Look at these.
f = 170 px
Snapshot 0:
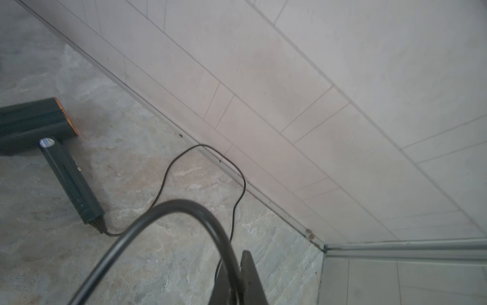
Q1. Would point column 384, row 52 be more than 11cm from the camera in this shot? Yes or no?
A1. Yes.

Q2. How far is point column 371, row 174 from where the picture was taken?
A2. 35.3cm.

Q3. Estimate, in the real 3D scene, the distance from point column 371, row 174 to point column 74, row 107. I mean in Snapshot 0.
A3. 67.6cm.

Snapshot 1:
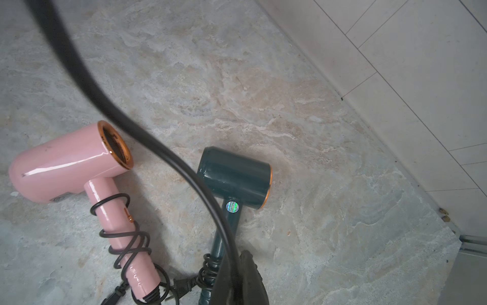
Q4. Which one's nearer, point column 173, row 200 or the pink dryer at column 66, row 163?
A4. The pink dryer at column 66, row 163.

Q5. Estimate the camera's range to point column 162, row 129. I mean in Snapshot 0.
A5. 46.8cm.

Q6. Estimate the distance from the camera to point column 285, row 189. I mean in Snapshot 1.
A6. 34.4cm.

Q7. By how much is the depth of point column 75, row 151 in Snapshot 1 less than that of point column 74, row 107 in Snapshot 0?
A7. 18.0cm.

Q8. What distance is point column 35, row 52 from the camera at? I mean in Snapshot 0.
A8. 40.8cm.

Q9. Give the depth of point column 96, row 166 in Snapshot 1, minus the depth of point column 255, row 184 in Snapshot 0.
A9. -30.5cm.

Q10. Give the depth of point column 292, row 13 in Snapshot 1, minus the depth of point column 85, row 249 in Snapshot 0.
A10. 8.3cm.

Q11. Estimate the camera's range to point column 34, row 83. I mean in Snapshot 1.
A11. 28.9cm.

